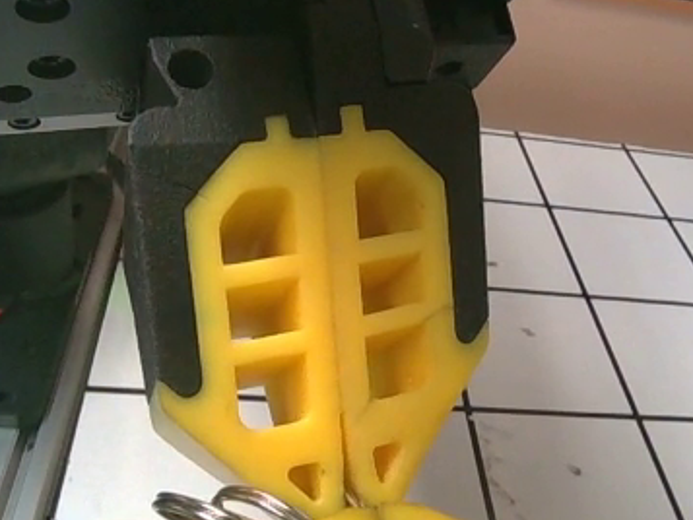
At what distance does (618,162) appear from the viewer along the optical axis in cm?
65.0

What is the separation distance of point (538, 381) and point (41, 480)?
26.5 centimetres

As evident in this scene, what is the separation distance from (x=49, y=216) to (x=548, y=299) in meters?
0.304

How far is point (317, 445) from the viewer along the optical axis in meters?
0.111

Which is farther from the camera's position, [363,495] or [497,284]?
[497,284]

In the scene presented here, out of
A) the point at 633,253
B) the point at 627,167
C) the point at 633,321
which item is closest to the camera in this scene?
the point at 633,321

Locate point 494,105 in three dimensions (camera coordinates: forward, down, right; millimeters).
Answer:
(721, -145, 139)

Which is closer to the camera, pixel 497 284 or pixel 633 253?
pixel 497 284

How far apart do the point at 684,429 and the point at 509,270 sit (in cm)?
14.7

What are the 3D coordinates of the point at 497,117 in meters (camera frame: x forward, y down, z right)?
(0.726, -0.135, 0.144)

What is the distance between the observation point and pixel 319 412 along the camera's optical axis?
0.363 feet

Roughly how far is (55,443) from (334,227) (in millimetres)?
293

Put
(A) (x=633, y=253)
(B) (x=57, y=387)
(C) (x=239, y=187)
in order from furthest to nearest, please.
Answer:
(A) (x=633, y=253), (B) (x=57, y=387), (C) (x=239, y=187)

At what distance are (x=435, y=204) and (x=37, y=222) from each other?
1.002 feet

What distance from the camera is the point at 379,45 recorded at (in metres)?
0.114

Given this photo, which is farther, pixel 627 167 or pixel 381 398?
pixel 627 167

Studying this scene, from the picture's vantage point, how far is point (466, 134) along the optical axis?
118mm

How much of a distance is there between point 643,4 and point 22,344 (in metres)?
0.575

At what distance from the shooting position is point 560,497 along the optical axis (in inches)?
14.87

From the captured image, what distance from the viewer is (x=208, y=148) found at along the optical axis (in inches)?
4.16

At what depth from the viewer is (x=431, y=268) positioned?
116 millimetres

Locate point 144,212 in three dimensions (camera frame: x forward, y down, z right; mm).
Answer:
(102, -6, -27)

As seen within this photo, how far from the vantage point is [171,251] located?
104 millimetres
